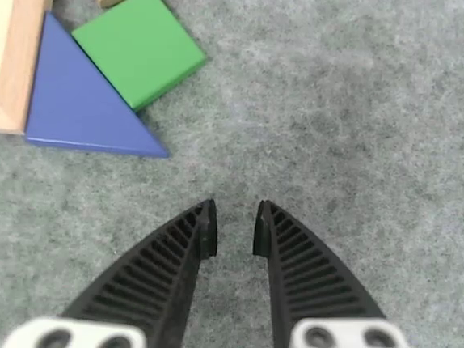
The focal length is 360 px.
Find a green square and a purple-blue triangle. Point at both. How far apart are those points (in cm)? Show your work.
Green square: pixel (137, 44), depth ~ 13.7 cm
Purple-blue triangle: pixel (79, 104), depth ~ 12.8 cm
Offset across the image ~ 3.0 cm
Depth offset = 13.7 - 12.8 = 0.9 cm
Total distance = sqrt(offset across the image**2 + depth offset**2) = sqrt(3.0**2 + 0.9**2) = 3.1 cm
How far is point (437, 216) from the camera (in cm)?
16.9
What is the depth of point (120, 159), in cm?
14.0
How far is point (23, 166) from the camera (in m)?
0.132
